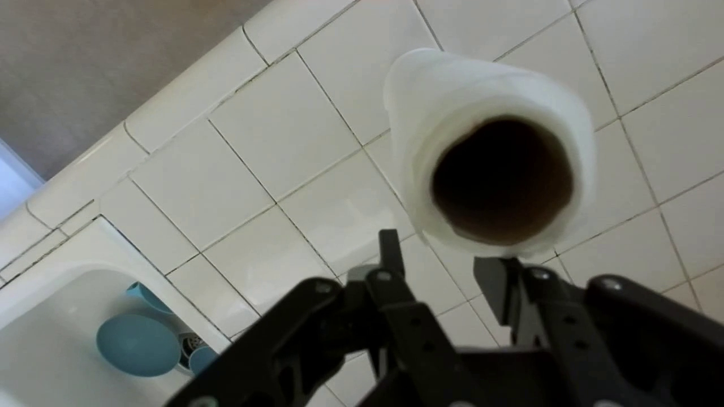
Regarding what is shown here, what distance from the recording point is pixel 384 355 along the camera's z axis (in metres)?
0.106

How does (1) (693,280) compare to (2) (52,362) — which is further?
(2) (52,362)

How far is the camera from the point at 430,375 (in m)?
0.078

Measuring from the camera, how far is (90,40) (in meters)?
1.268

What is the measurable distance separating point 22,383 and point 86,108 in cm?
100.8

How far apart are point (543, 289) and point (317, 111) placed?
1.063 ft

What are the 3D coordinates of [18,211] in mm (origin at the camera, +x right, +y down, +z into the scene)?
(-385, 5, 462)

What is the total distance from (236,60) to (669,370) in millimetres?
387

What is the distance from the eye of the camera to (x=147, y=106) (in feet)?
1.346

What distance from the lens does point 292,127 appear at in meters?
0.411

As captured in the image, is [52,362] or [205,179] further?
[52,362]

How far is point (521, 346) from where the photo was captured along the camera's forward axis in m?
0.111

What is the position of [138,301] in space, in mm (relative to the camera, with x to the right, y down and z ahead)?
(-391, 164, 716)

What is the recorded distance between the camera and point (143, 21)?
124.4cm

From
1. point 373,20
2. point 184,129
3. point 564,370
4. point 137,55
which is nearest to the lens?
point 564,370

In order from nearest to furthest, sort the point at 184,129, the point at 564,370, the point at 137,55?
the point at 564,370, the point at 184,129, the point at 137,55

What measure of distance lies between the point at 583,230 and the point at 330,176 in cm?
28.2

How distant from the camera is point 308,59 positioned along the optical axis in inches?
15.15

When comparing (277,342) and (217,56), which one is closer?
(277,342)

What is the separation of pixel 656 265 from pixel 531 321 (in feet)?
1.535

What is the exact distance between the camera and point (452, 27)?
371 millimetres

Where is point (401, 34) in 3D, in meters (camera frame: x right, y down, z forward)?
(0.033, -0.156, 0.374)

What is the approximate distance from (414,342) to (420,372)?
0.036ft
